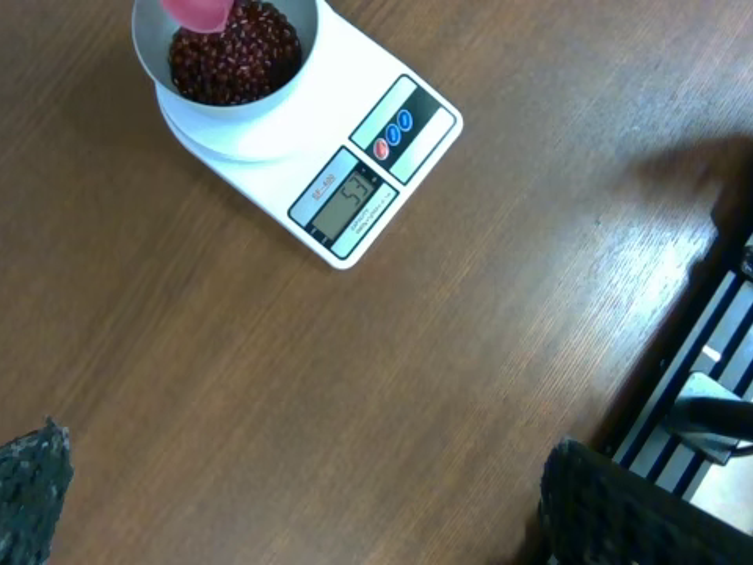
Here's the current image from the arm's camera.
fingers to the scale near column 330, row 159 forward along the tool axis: 31 centimeters
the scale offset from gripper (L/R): 1 centimeter to the right
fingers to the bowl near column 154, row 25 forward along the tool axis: 31 centimeters
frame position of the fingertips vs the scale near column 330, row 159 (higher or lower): Lower
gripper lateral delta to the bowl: 11 centimeters to the left
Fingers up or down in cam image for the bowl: Up
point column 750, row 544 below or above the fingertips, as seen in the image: Below
